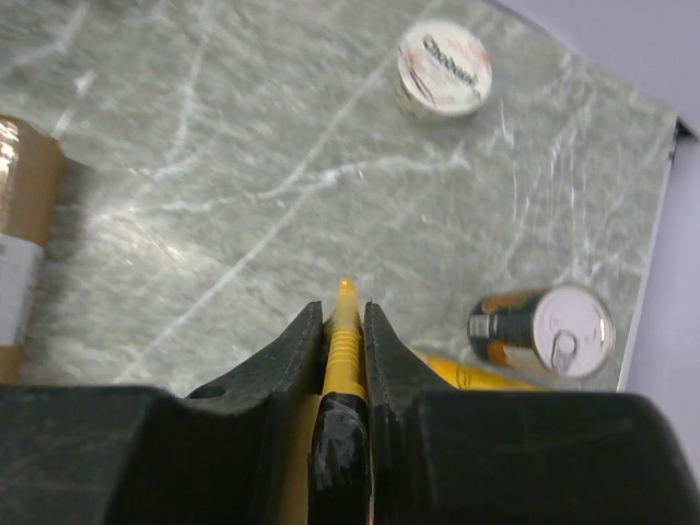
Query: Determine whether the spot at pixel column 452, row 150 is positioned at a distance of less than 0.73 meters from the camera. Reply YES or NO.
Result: YES
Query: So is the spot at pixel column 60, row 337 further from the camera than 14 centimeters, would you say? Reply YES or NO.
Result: YES
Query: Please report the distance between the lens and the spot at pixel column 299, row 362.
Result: 9.1 centimeters
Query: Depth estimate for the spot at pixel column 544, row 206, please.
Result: 46.8 centimeters
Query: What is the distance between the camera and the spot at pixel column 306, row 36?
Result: 43.3 centimeters
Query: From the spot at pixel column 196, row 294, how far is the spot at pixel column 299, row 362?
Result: 31.1 centimeters
